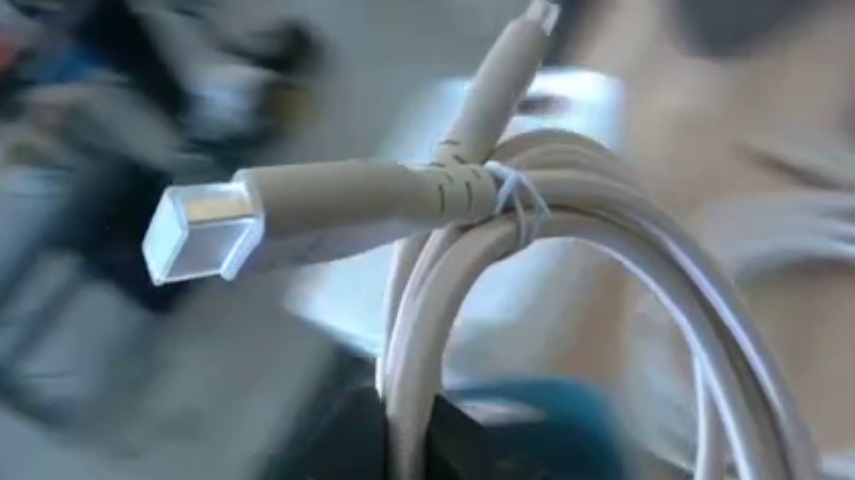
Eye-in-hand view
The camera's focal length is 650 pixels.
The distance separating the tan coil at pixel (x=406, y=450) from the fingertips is 0.018 meters.
